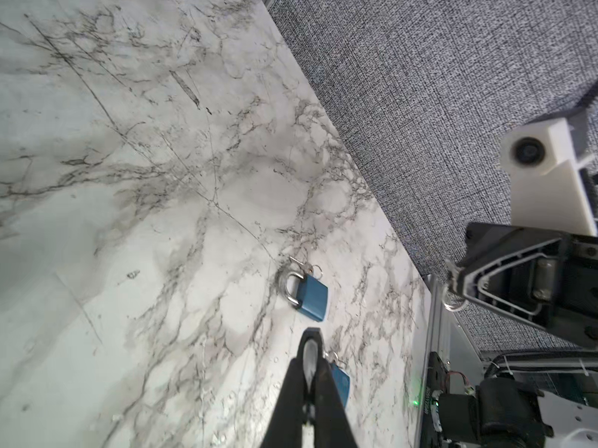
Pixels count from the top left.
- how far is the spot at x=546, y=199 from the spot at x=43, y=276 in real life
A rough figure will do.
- 354 mm
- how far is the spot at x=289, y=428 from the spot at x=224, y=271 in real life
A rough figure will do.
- 205 mm
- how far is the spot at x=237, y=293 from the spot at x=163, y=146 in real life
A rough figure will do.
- 155 mm
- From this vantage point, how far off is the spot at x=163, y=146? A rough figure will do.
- 254 mm
